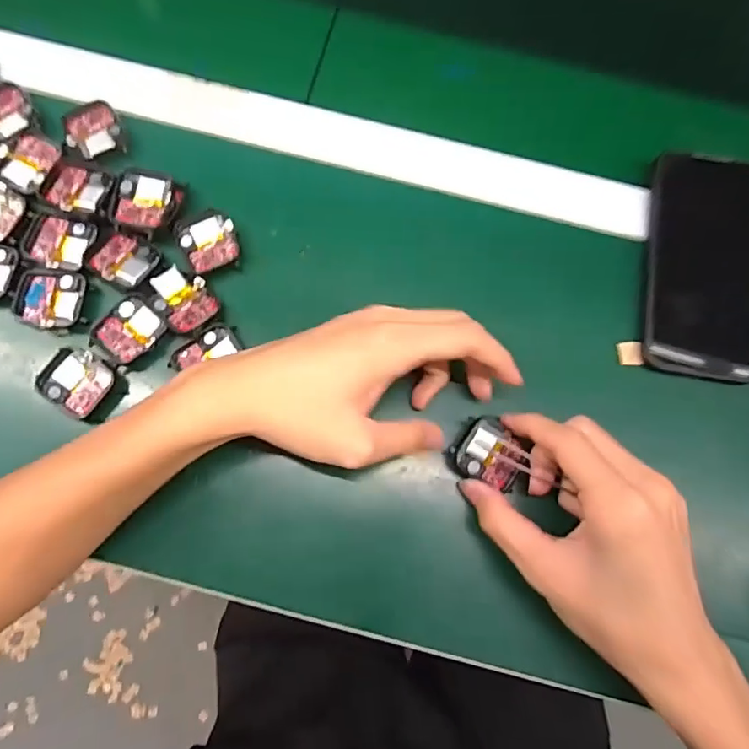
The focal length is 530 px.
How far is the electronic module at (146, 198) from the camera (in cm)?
35.5
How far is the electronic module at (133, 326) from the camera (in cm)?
34.0
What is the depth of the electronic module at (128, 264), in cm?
35.2
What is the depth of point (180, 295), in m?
0.341
